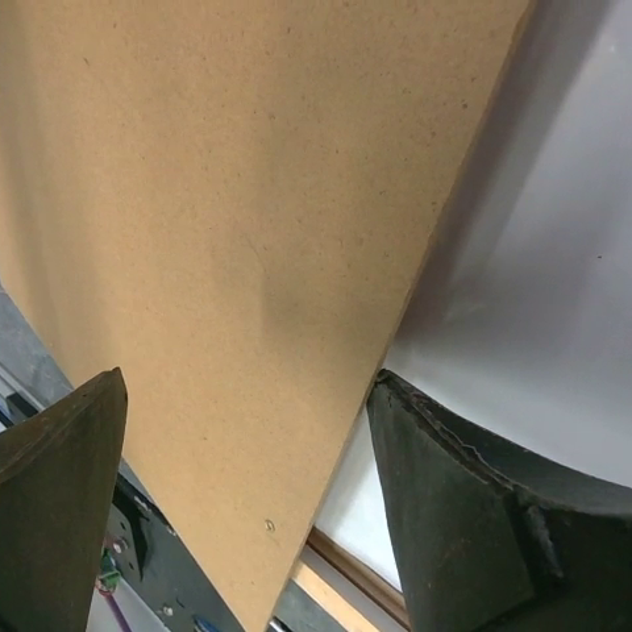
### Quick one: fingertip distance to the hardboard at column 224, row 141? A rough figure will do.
8 cm

